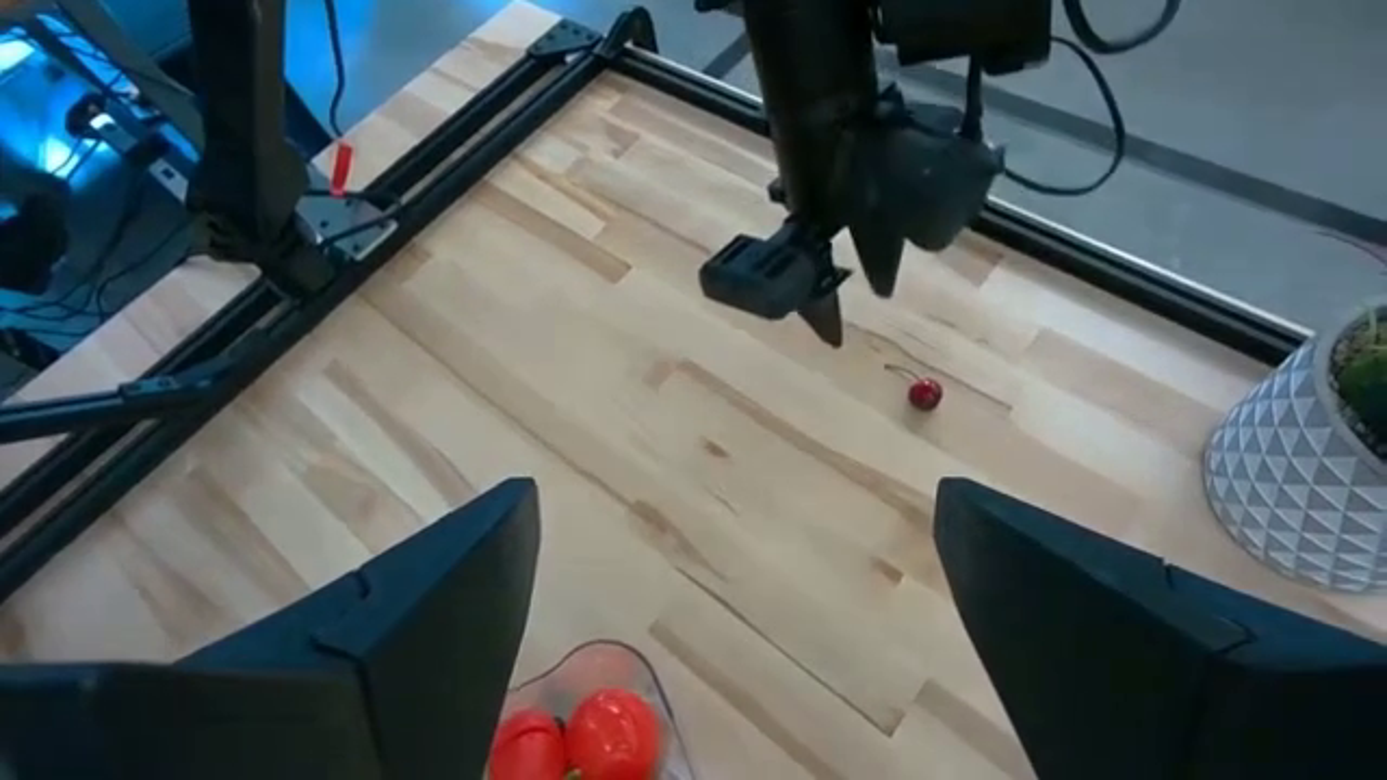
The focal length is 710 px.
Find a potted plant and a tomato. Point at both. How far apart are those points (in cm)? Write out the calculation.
Potted plant: pixel (1297, 443), depth ≈ 36.3 cm
Tomato: pixel (614, 729), depth ≈ 39.2 cm
Difference across the image ≈ 39.2 cm
Depth difference = 39.2 − 36.3 = 2.9 cm
Distance = √(difference across the image² + depth difference²) = √(39.2² + 2.9²) = 39.3 cm
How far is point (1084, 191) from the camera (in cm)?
171.0
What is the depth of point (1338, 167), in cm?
166.3
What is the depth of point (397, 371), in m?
0.595
